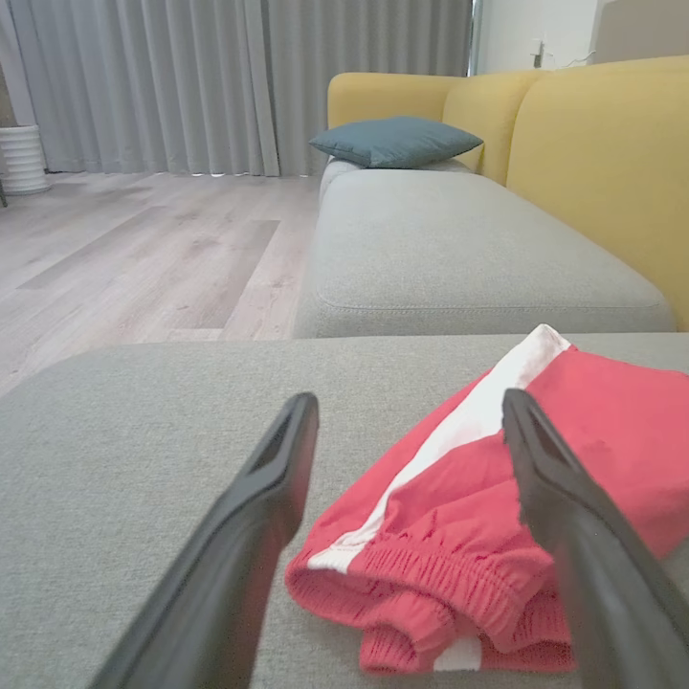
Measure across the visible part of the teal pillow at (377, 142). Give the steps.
Real size ~ 65.4 cm
Opposite edges: (310, 142), (482, 142)
Size in pixels = 482 - 310 = 172 px
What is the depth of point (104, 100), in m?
3.17
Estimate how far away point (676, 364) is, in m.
0.42
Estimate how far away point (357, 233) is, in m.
0.84
